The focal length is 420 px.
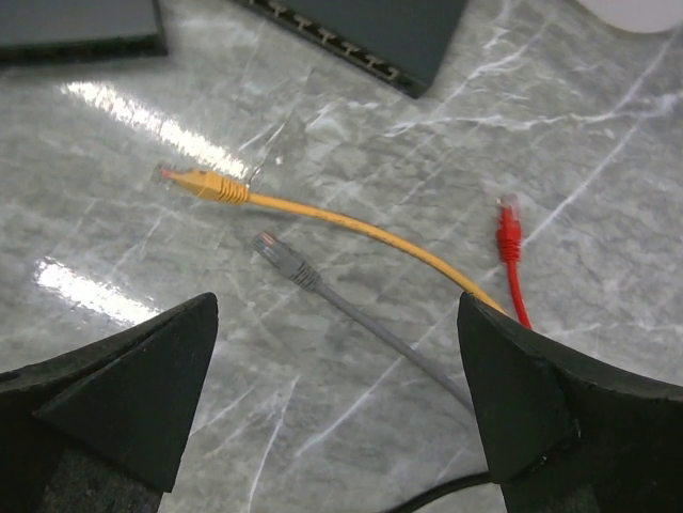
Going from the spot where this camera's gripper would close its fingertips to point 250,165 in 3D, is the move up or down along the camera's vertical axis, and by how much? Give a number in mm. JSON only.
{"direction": "up", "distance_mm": 69}

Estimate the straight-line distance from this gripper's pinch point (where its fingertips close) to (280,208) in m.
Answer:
0.102

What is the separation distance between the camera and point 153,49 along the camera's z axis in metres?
0.222

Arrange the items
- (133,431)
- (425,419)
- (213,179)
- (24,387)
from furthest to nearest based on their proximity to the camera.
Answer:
(425,419)
(213,179)
(133,431)
(24,387)

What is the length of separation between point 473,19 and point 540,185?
11.6 centimetres

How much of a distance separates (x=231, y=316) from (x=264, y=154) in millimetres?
95

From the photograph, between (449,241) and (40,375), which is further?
(449,241)

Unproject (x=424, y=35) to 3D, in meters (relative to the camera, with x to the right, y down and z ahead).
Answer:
(0.042, -0.122, 0.233)

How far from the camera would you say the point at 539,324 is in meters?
0.283

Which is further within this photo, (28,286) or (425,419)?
(425,419)

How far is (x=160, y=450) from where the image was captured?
10.8cm

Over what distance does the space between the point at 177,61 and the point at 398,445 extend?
261mm

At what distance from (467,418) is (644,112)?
24.9cm

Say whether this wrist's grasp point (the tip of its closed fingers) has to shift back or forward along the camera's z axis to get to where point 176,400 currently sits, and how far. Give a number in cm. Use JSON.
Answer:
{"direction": "back", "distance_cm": 3.2}

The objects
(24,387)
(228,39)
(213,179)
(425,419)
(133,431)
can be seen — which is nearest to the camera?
(24,387)

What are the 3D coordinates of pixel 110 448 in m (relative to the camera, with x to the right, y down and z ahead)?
(-0.049, 0.040, 0.085)

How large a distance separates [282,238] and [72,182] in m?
0.114

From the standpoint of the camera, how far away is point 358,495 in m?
0.258

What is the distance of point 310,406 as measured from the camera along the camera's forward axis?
0.822 feet

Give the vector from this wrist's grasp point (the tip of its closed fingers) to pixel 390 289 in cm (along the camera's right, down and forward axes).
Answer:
(3.0, 0.3, 11.0)

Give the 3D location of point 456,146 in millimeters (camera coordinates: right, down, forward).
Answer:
(68, -68, 266)

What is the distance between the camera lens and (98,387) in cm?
8.1

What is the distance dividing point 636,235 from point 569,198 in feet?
0.205

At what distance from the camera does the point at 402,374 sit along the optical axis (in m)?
0.263

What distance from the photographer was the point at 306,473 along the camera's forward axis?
25.1 cm

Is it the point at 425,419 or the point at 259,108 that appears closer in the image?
the point at 259,108

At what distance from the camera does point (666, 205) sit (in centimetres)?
30.4
